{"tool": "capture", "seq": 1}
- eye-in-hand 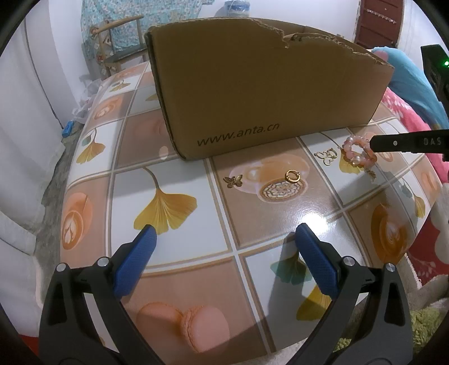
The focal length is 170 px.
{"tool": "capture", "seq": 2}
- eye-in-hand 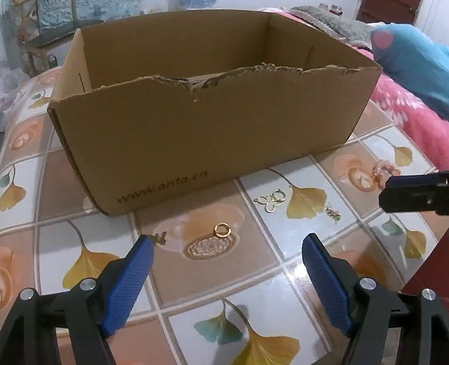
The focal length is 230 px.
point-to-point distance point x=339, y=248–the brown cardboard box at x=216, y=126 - 14.3 centimeters
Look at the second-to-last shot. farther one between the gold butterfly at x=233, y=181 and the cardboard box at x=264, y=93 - The gold butterfly
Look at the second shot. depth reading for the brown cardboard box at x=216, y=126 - 15.4 centimeters
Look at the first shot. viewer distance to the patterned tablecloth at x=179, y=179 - 14.1 centimeters
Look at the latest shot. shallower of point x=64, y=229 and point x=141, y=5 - Point x=64, y=229
